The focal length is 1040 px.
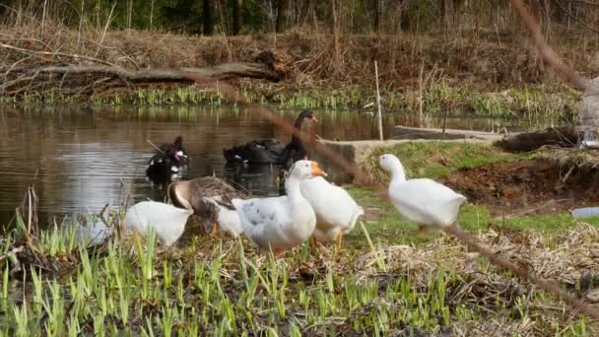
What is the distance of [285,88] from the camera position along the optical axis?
3003cm

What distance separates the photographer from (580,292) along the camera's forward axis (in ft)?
23.6

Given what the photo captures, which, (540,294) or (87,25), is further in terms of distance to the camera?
(87,25)

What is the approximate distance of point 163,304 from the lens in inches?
277

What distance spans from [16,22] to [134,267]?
22625mm

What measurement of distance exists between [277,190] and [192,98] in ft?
51.4

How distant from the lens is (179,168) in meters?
15.3

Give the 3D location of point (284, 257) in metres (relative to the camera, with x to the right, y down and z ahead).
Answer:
(-0.12, 0.71, 8.29)

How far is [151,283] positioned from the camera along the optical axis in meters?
7.45

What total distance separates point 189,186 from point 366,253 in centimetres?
278

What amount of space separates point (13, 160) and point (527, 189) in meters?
8.04

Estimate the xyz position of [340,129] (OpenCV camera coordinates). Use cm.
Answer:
(87, -83, 2214)

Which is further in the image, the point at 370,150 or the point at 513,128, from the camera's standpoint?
the point at 513,128

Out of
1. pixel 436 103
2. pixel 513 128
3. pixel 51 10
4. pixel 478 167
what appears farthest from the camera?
pixel 51 10

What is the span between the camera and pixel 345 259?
810 cm

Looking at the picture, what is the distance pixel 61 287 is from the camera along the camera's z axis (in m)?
7.60

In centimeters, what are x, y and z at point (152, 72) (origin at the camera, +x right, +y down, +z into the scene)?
(-412, -269, 2900)

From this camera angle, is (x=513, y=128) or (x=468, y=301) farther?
(x=513, y=128)

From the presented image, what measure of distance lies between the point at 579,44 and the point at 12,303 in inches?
745

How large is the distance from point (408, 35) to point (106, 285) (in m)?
23.9

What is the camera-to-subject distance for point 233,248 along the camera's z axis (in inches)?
331

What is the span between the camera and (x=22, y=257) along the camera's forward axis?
815 centimetres

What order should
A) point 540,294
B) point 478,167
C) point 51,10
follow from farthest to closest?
1. point 51,10
2. point 478,167
3. point 540,294
